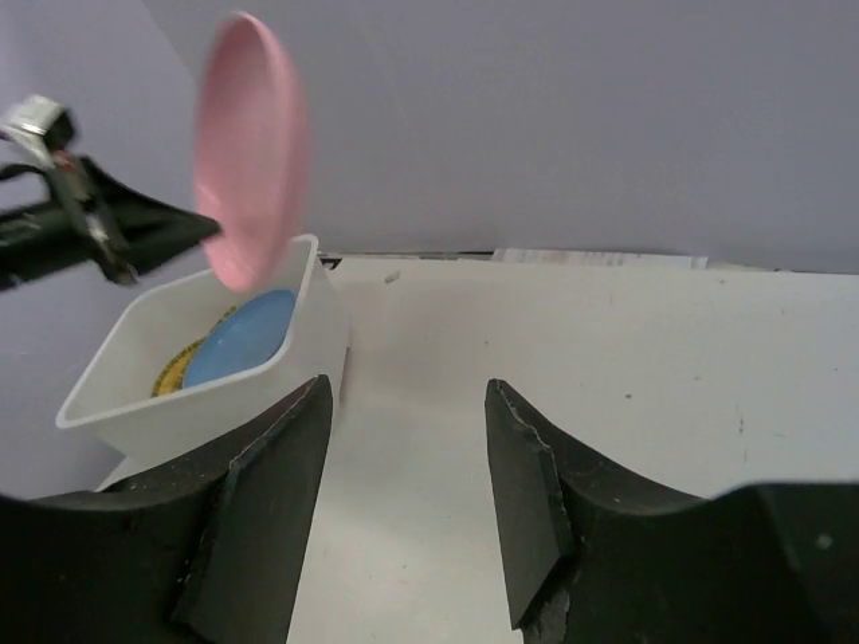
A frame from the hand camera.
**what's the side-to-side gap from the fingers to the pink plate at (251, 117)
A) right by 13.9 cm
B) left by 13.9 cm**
B

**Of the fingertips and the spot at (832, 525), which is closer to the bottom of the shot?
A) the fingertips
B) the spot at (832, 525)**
B

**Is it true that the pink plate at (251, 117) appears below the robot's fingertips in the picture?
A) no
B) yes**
A

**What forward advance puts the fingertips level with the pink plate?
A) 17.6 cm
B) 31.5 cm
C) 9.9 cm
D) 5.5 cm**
B

